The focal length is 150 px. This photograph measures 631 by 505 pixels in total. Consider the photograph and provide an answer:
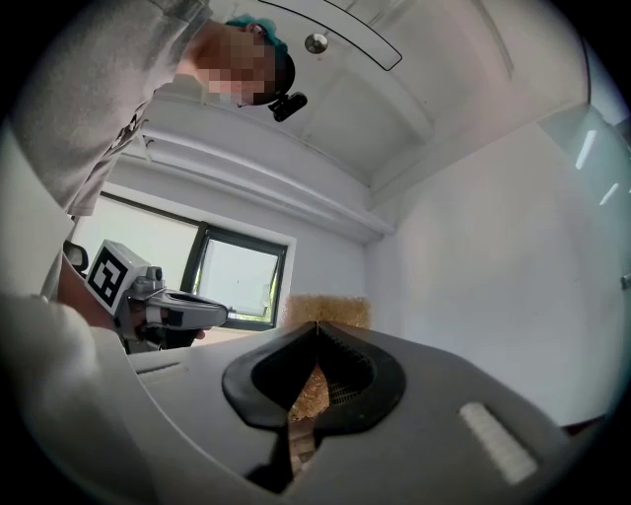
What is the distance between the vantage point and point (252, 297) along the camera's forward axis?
59.99 inches

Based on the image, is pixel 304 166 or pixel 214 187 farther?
pixel 304 166

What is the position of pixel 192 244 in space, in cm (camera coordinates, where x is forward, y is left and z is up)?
(115.1, 115.4, 5.4)

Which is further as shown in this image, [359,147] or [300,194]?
[359,147]

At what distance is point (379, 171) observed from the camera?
6.645 feet

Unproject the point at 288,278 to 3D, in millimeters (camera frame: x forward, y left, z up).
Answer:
(1372, 268, -271)

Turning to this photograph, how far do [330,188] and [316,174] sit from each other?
244mm

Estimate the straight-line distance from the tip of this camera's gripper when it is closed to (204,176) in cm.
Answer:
132.5

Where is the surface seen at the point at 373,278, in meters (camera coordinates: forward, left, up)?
(1.710, -0.676, -0.346)

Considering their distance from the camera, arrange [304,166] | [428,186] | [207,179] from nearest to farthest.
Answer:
1. [207,179]
2. [428,186]
3. [304,166]

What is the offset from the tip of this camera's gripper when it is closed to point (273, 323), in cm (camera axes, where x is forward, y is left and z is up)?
(128.7, 43.3, -69.1)

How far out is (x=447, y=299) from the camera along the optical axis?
0.940 meters

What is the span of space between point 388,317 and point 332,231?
1118 mm

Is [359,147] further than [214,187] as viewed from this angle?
Yes

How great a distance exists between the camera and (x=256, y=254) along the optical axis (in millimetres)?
1624

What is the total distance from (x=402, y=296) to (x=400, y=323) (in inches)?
10.25

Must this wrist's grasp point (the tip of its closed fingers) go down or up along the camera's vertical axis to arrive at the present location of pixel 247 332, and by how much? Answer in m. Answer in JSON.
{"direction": "down", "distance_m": 0.761}

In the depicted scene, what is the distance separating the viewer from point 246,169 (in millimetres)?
931

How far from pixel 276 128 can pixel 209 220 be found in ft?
4.475

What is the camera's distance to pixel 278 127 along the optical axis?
152.6 cm

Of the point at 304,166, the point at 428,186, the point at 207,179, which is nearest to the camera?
the point at 207,179

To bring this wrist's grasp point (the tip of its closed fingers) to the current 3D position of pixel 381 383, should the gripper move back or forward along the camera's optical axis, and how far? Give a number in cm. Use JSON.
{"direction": "back", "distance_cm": 6.6}

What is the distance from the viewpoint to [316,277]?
1.469 m

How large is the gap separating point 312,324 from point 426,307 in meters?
1.432

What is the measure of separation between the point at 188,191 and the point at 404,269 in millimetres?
2112

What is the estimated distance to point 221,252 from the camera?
143.4 cm

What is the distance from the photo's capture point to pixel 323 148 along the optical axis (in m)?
1.823
